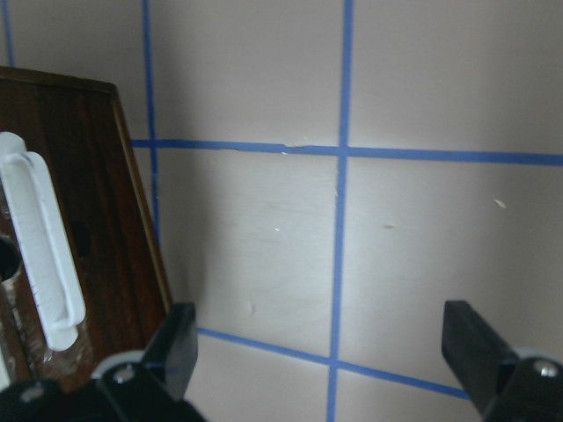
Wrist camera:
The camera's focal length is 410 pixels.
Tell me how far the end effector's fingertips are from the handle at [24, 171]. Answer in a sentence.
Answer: The handle at [24, 171] is located 12.8 in from the end effector's fingertips.
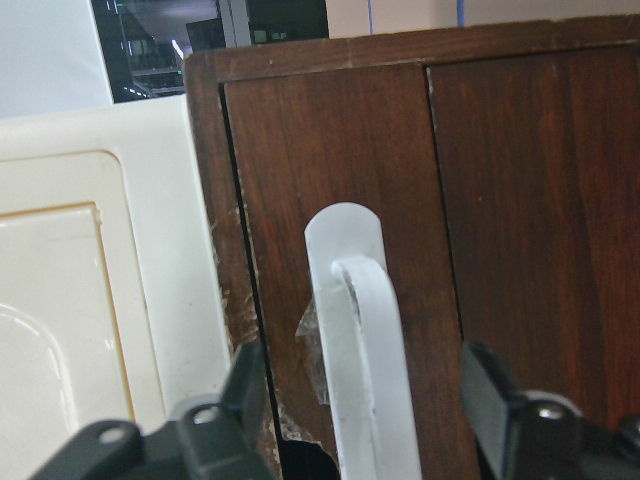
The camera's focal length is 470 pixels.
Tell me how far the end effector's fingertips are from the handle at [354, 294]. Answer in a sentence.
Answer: The handle at [354, 294] is located 0.9 in from the end effector's fingertips.
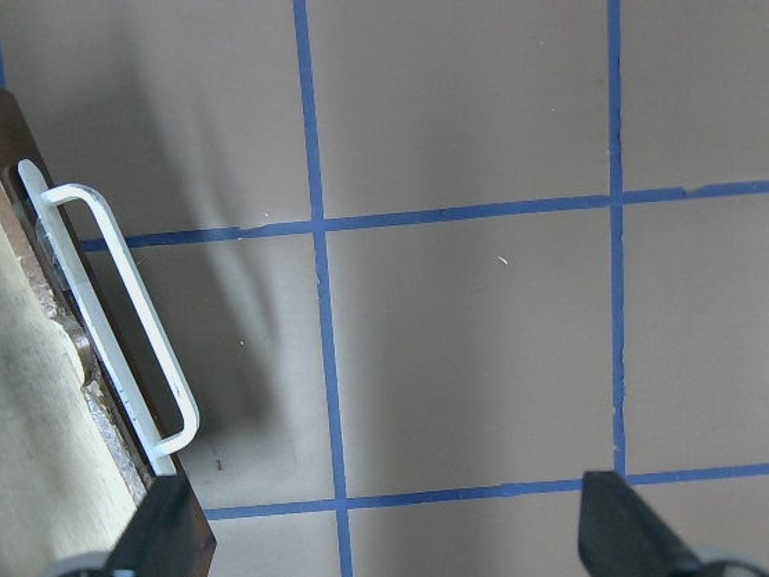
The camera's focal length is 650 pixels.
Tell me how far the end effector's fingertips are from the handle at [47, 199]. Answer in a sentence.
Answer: The handle at [47, 199] is located 11.5 in from the end effector's fingertips.
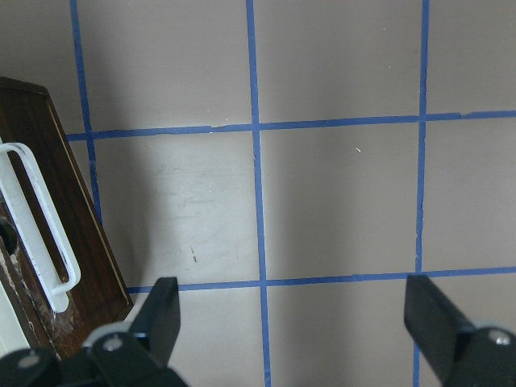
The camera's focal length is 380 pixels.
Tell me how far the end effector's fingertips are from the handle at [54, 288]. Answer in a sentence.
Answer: The handle at [54, 288] is located 13.4 in from the end effector's fingertips.
